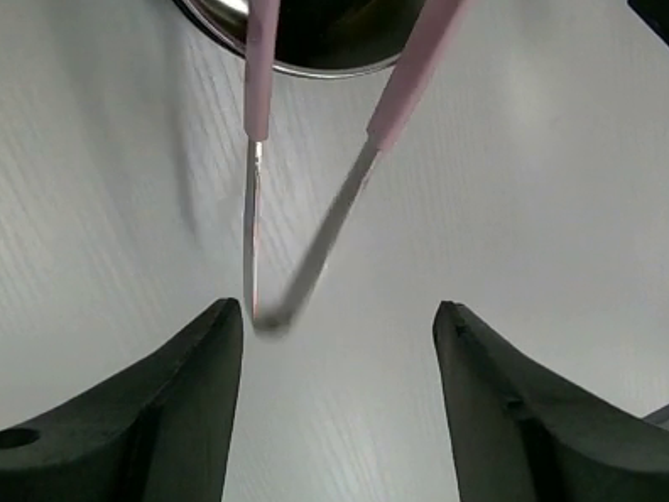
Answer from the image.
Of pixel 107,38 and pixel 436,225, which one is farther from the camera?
I think pixel 436,225.

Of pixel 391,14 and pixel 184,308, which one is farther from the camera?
I think pixel 184,308.

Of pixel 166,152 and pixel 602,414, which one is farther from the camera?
I think pixel 166,152.

